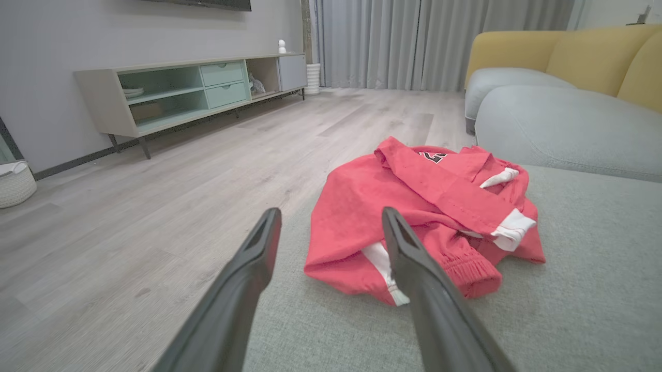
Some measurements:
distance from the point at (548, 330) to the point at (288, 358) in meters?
0.189 meters.

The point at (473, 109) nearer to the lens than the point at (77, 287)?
Nope.

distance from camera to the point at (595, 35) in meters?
1.443 meters.

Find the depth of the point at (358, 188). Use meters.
0.243 meters.

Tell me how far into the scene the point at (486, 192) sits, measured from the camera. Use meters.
0.222 meters.

